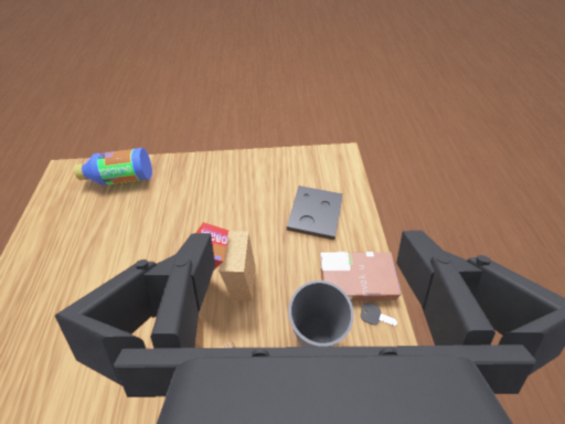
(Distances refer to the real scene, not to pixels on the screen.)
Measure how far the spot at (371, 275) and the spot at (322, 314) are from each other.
93 mm.
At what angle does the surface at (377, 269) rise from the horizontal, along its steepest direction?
0 degrees.
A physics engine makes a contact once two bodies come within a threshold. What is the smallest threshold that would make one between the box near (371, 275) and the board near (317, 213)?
35 mm.
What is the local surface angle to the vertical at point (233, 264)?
90 degrees.
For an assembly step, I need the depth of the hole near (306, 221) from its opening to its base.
5 mm.
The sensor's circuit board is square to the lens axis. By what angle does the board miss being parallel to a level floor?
35 degrees.
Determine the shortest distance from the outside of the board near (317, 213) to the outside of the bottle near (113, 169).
282 mm.
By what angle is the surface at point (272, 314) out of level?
0 degrees.
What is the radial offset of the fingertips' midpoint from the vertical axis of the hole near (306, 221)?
213 mm.
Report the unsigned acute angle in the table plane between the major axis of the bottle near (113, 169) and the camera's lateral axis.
10 degrees.
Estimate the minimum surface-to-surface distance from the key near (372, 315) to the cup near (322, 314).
46 mm.
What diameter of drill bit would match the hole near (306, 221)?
26 mm.
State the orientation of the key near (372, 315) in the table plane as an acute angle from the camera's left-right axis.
22 degrees.
